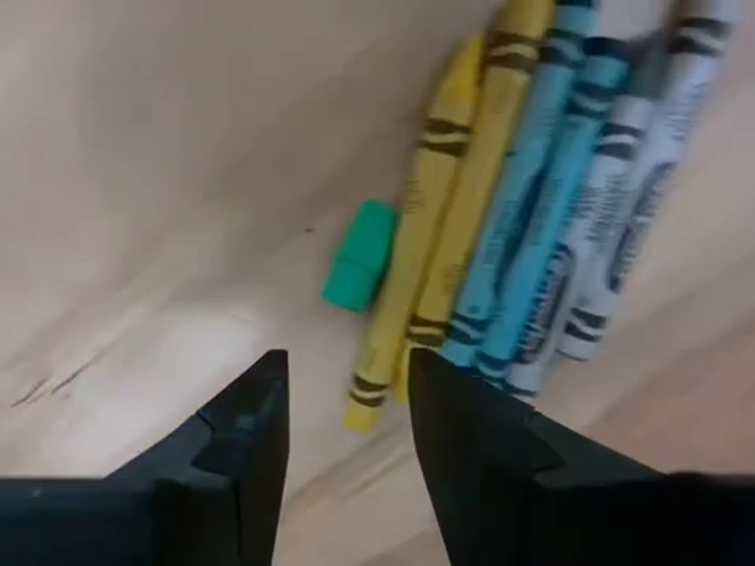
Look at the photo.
Query: Report the horizontal and vertical correction that brings the gripper in line with the small green fragment at 360,274. [mm] Roughly is fine.
Result: 2 mm right / 19 mm up
Query: Along the gripper's forward direction, how far do the fingertips have left to the small green fragment at 360,274 (mm)? Roughly is fine.
Result: 11 mm
